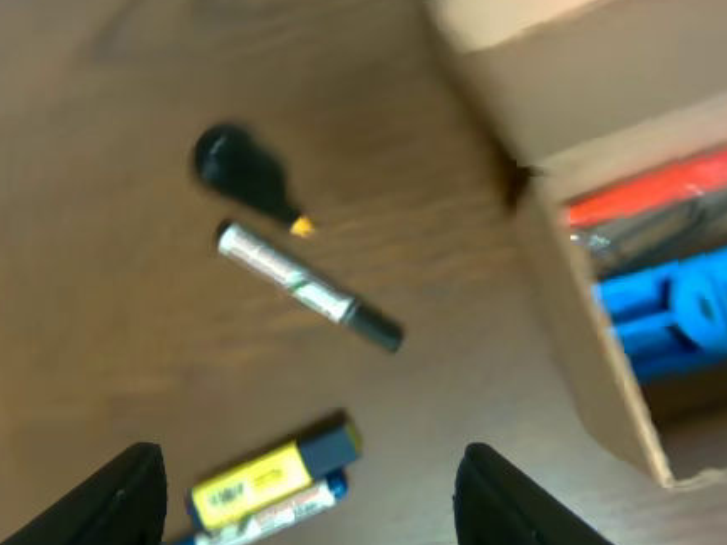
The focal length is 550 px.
What is the depth value of the yellow highlighter seen at (270,471)? Reply in plain English.
From the viewpoint of this photo, the yellow highlighter seen at (270,471) is 322 millimetres away.
distance from camera to the spot at (418,165)? Reply in plain English.
The range from the camera to the spot at (418,165) is 351 millimetres.
Give me the direct distance from the silver pen seen at (305,288) to the blue pen seen at (270,518). Reply in plain English.
The distance of the silver pen seen at (305,288) from the blue pen seen at (270,518) is about 140 millimetres.
depth of the silver pen seen at (305,288)
Reply in plain English.
The silver pen seen at (305,288) sits 337 millimetres from the camera.
